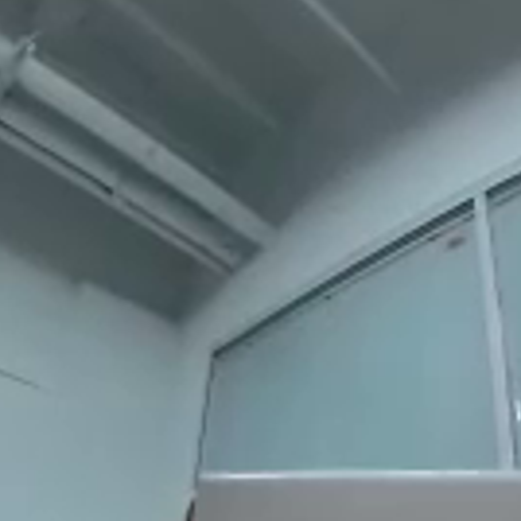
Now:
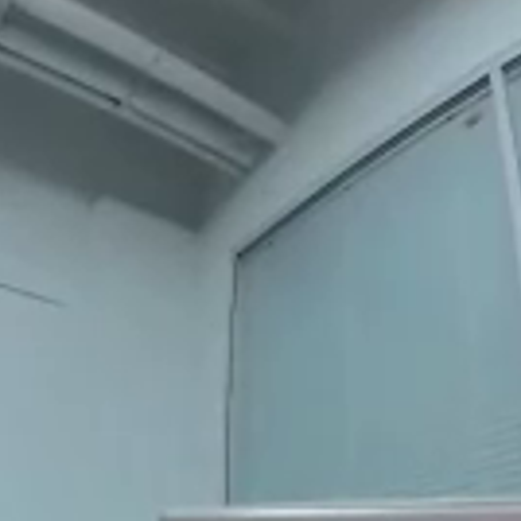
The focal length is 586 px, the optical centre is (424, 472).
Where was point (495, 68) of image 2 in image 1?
[480, 192]
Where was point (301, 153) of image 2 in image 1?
[286, 258]
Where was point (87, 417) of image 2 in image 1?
[54, 505]
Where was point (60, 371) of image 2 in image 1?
[30, 455]
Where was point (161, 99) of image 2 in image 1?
[150, 191]
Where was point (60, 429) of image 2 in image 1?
[25, 515]
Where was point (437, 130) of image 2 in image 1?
[420, 248]
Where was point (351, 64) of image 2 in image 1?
[338, 170]
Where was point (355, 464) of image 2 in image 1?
out of view
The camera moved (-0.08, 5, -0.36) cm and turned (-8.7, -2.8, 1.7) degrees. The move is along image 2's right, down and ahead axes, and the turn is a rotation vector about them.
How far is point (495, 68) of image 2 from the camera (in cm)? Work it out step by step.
Match in image 1: (480, 192)
Lens distortion: too large to triangulate
Depth ≈ 126.9 cm
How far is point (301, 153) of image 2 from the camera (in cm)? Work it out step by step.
Match in image 1: (286, 258)
Lens distortion: too large to triangulate
Depth ≈ 179.9 cm
